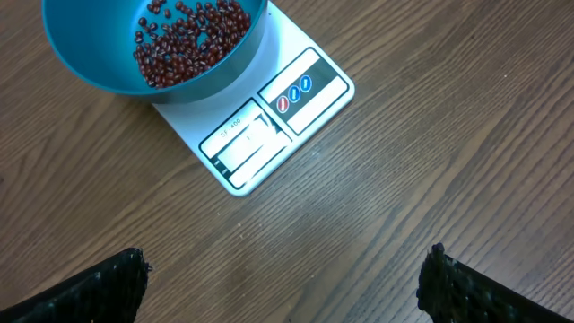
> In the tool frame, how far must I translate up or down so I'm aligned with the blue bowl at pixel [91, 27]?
It's 6.7 centimeters up in the gripper's frame.
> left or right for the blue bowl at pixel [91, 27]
The answer is left.
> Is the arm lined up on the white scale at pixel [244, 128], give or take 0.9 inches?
no
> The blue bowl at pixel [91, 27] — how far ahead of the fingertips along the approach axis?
The blue bowl at pixel [91, 27]: 19.0 centimeters.
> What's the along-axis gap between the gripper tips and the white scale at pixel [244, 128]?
About 18.1 centimeters.
